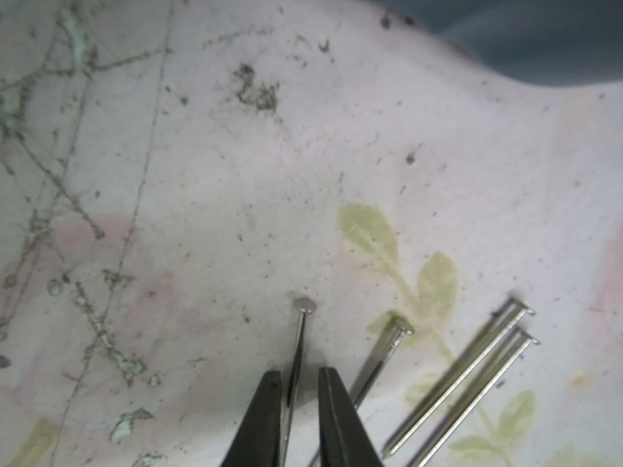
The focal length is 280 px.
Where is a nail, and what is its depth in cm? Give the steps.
Location: (489, 338)
Edge pixels: (392, 436), (524, 304)
Apparent size = √((524 - 392)² + (436 - 304)²) = 187 px
Real size ≈ 6.6 cm
Distance from the camera = focal length × real size / apparent size = 280 × 6.6 / 187 = 9.9 cm
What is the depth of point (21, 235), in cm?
7.9
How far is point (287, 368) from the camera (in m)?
0.096
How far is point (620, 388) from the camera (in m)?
0.111
